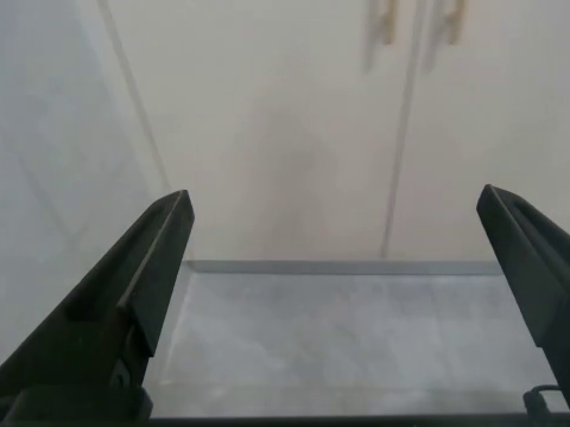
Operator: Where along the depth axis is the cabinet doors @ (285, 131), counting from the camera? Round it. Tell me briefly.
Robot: Looking through the camera, the cabinet doors @ (285, 131) is about 23 inches away.
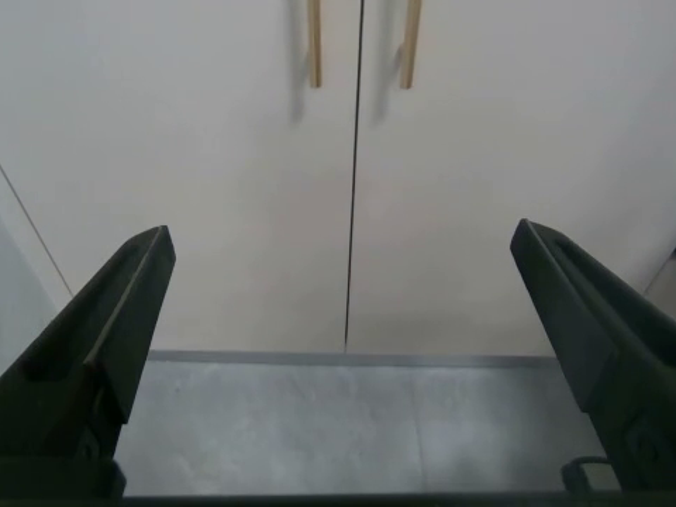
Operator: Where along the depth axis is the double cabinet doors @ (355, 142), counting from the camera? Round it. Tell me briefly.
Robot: Looking through the camera, the double cabinet doors @ (355, 142) is about 19 inches away.
